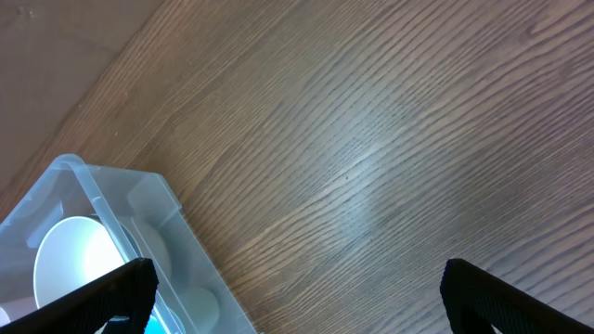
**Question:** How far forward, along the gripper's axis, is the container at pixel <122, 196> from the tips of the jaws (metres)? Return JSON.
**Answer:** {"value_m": 0.249}

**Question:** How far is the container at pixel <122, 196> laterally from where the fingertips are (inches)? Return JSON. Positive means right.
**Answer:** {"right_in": -8.4}

